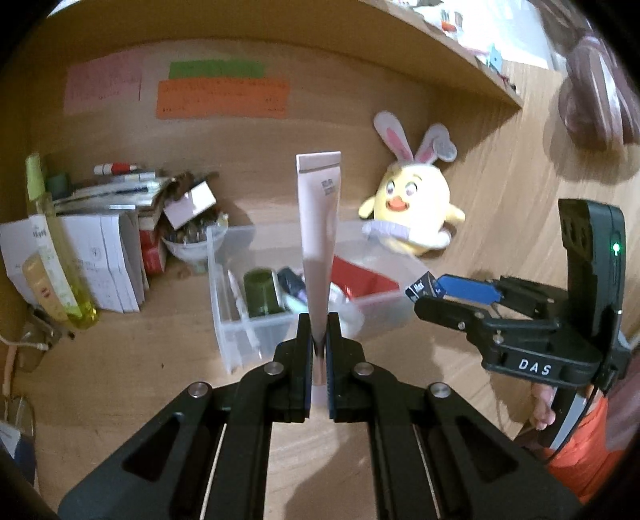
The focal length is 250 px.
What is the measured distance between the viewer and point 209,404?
6.1cm

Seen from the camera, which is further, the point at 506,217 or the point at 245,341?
the point at 506,217

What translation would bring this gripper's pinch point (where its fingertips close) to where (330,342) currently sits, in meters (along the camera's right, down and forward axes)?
(0.004, -0.001, -0.035)

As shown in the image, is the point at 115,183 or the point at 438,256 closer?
the point at 115,183

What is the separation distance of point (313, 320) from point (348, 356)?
2.1cm

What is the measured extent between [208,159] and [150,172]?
0.323 ft

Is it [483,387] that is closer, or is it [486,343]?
[486,343]

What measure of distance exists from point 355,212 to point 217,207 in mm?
286

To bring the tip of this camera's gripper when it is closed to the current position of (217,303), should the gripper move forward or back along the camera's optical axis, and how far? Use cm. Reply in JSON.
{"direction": "forward", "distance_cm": 6.5}

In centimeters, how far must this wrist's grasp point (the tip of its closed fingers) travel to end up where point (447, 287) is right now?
13.2

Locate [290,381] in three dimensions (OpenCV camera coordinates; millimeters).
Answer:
(-10, 41, 75)

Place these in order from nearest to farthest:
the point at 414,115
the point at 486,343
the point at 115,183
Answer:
the point at 486,343, the point at 115,183, the point at 414,115

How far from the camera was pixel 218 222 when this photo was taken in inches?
13.51

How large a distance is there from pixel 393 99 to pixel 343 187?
21.4cm

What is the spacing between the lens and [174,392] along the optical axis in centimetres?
18.4

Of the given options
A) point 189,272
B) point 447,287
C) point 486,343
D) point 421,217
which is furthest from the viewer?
point 421,217

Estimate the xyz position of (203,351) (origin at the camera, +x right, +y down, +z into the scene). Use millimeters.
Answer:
(-127, 101, 233)

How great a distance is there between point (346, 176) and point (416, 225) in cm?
17.0

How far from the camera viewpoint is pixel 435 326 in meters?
0.322

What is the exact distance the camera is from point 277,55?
281 mm

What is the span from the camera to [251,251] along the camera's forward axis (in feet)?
1.089

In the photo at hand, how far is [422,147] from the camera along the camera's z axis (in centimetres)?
42.6

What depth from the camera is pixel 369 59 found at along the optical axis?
31.6 centimetres

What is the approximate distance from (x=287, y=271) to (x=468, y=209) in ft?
1.193

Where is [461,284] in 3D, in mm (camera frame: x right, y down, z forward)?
(124, 23, 190)

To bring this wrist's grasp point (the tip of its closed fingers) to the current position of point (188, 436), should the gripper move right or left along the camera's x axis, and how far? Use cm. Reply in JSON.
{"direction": "left", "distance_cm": 3.4}

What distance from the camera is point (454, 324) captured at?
139 mm
